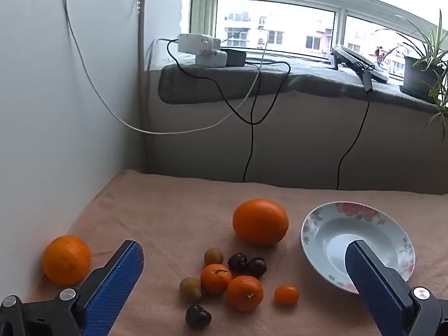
Do you know how wide the large orange at column 261, row 222 is?
[a] 47 mm
[b] 75 mm
[c] 29 mm
b
i need the depth for the large orange at column 261, row 222
[a] 511 mm
[b] 304 mm
b
What depth would a depth sensor at the camera report for the flowered plate at column 335, row 223?
[a] 163 mm
[b] 240 mm
[c] 353 mm
c
